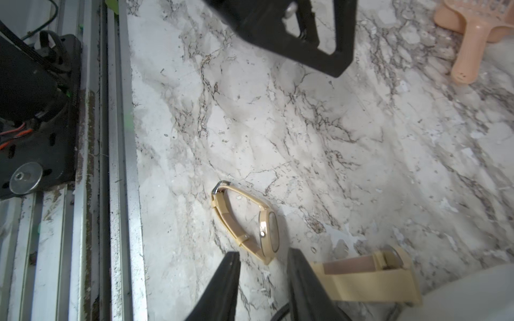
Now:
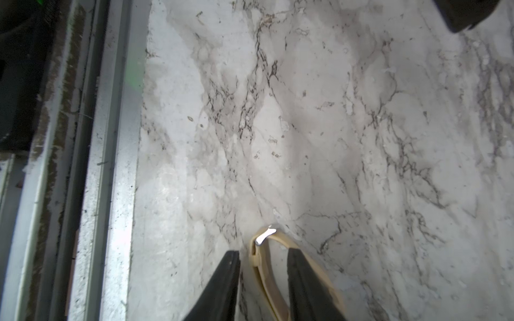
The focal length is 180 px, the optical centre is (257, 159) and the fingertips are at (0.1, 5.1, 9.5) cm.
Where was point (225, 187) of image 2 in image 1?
[194, 170]
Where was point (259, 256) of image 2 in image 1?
[216, 200]
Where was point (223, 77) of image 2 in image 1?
[183, 104]
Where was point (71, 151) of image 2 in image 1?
[98, 178]
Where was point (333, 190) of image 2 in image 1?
[269, 152]
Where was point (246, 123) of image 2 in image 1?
[202, 127]
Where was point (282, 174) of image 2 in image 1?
[231, 152]
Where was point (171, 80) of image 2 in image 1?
[150, 115]
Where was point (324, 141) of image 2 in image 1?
[257, 123]
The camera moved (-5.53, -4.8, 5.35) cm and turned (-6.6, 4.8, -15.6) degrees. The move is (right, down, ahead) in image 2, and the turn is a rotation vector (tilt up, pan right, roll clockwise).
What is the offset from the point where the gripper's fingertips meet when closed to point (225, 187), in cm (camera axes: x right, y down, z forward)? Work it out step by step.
In image 1: (194, 170)
Lens distortion: small
With the camera's turn undone = (194, 170) rotated by (6.6, -4.8, 15.6) degrees = (178, 129)
Disparity in y = 129 - 187 = -58 px
Pixels from centre = 129 - 159 = -30 px
Depth = (focal length * move down - pixels from centre * move ahead) / disparity = (180 * (-4.8) - (-30) * 5.35) / (-58) = (-864 - (-160.5)) / (-58) = -703.5 / (-58) = 12.1 cm
Right of the camera = (x - centre x) * depth / focal length = (225 - 257) * 12.1 / 180 = -2.2 cm
Down from the camera = (y - centre y) * depth / focal length = (187 - 159) * 12.1 / 180 = 1.9 cm
Offset = (right, down, depth) - fingertips = (-2.2, 1.9, 12.1) - (0.1, 5.1, 9.5) = (-2.3, -3.2, 2.6) cm
If I closed now, would that point be between the fingertips? no
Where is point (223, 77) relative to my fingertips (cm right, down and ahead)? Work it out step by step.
In image 1: (183, 104)
Lens distortion: small
With the camera's turn undone = (183, 104) rotated by (6.6, -4.8, 15.6) degrees = (183, 56)
Disparity in x = 183 - 223 = -40 px
Pixels from centre = 183 - 257 = -74 px
Depth = (focal length * move right - pixels from centre * move ahead) / disparity = (180 * (-5.53) - (-74) * 5.35) / (-40) = (-995.4 - (-395.9)) / (-40) = -599.5 / (-40) = 15.0 cm
Right of the camera: about -2.9 cm
Down from the camera: about -6.3 cm
Offset = (right, down, depth) - fingertips = (-2.9, -6.3, 15.0) - (0.1, 5.1, 9.5) = (-3.0, -11.4, 5.5) cm
If I closed now, would that point be between the fingertips? no
